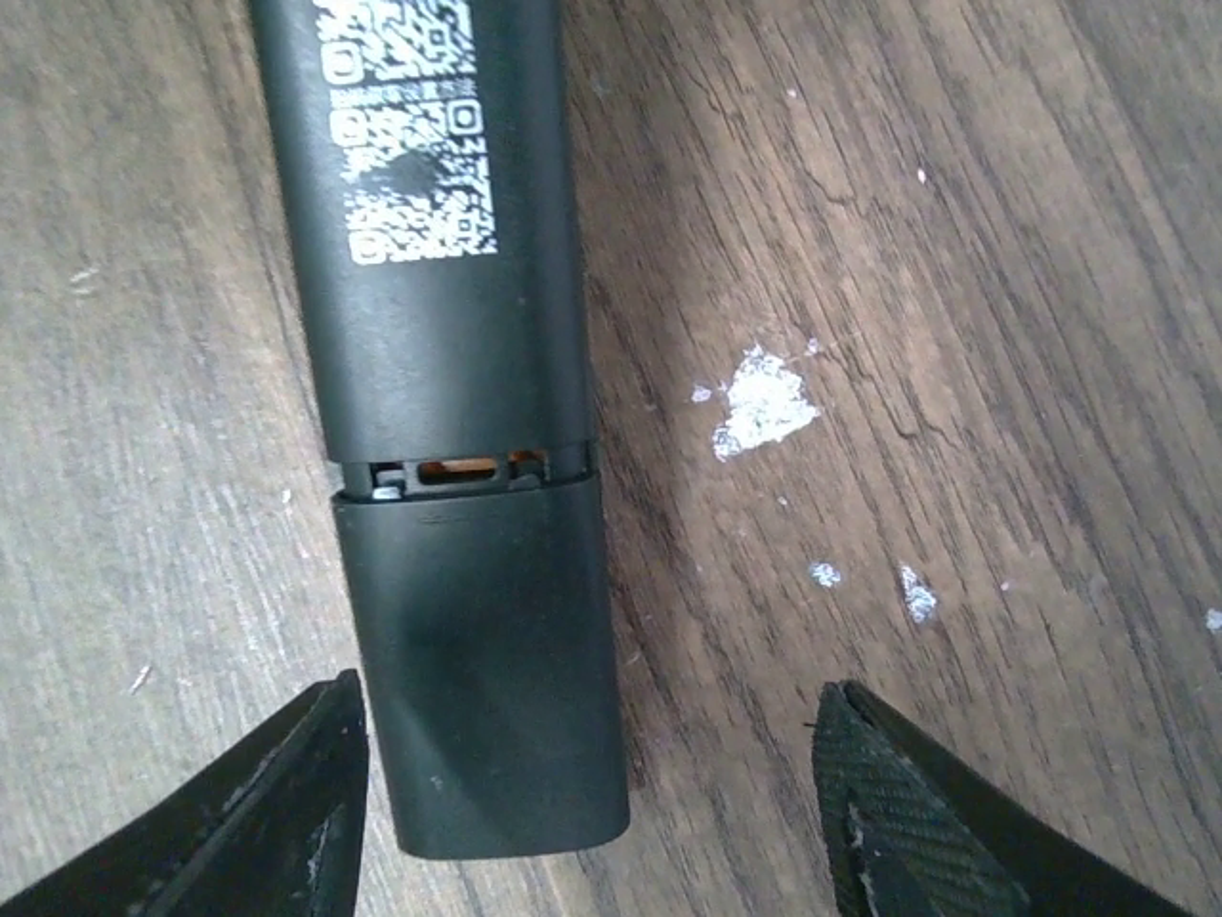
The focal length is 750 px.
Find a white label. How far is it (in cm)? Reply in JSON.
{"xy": [401, 75], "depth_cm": 9.0}
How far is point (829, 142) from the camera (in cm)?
13.7
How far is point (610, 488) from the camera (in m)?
0.14
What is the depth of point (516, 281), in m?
0.10
